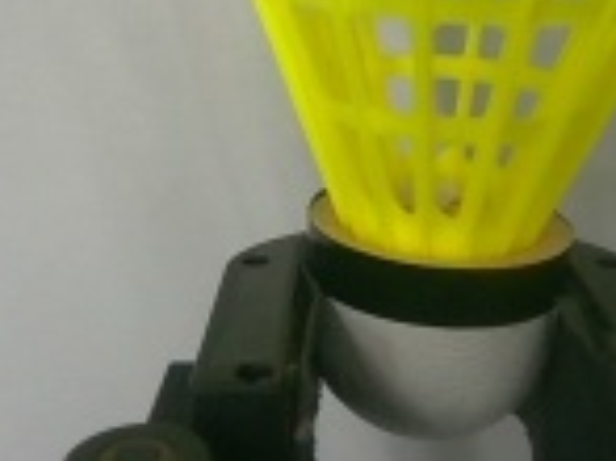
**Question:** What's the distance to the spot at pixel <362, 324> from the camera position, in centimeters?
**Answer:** 8 centimeters.

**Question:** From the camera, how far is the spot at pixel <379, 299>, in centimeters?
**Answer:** 8 centimeters.

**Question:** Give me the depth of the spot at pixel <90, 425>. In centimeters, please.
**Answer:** 14 centimeters.

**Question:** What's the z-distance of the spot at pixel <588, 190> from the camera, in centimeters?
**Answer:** 14 centimeters.

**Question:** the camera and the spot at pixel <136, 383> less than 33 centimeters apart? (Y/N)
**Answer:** Y.

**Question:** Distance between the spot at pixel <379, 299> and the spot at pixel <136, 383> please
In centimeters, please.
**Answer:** 7 centimeters.

